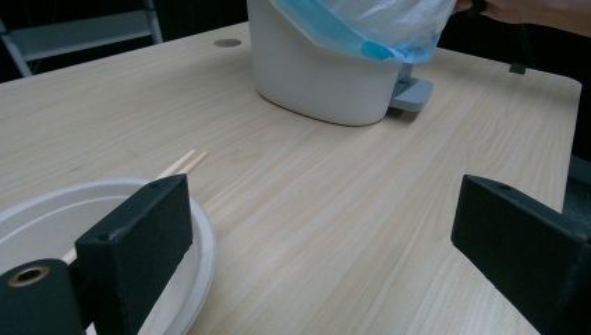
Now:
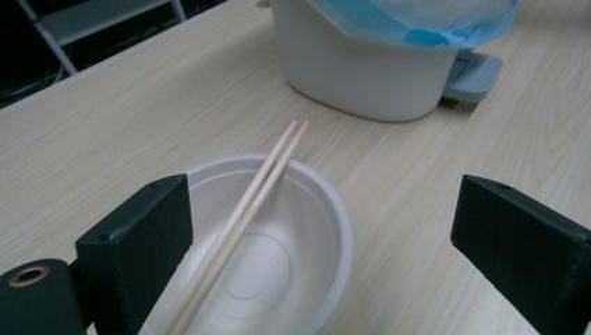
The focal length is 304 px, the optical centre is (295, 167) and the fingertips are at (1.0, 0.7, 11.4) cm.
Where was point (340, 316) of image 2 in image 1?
out of view
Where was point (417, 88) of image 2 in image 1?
[369, 96]
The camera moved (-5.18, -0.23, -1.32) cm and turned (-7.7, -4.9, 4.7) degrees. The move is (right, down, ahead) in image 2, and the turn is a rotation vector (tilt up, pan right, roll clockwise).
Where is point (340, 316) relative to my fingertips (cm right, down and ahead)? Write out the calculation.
In image 1: out of view, so can't triangulate
Depth ≈ 17.6 cm
Right of the camera = (x - centre x) × depth / focal length = (340 - 295) × 17.6 / 304 = 2.6 cm
Down from the camera = (y - centre y) × depth / focal length = (316 - 167) × 17.6 / 304 = 8.6 cm
From the fingertips = (right, down, depth) - fingertips = (2.6, 8.6, 17.6) - (1.0, 0.7, 11.4) = (1.6, 7.9, 6.2) cm
Between the fingers? no
